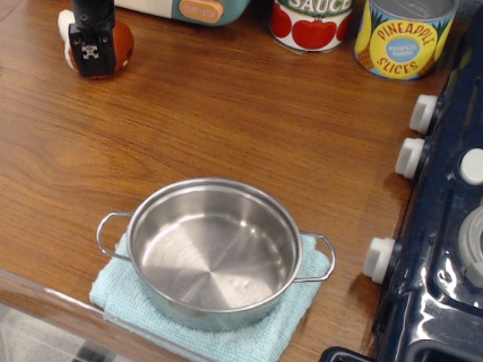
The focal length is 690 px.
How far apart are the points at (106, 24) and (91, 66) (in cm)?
4.2
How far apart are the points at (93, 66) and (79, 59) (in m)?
0.019
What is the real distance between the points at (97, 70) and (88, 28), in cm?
5.4
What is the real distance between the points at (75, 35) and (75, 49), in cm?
1.2
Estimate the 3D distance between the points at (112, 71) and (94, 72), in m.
0.015
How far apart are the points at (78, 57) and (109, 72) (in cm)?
3.3
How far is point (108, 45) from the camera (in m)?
0.471
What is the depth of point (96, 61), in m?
0.494
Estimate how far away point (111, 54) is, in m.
0.478
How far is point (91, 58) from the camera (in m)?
0.491
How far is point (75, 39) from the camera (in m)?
0.464
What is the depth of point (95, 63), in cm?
49.5
